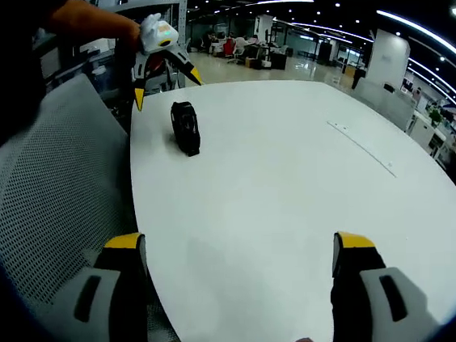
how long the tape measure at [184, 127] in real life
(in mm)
Maybe 112 mm.
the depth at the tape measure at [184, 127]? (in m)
Its depth is about 0.312 m.
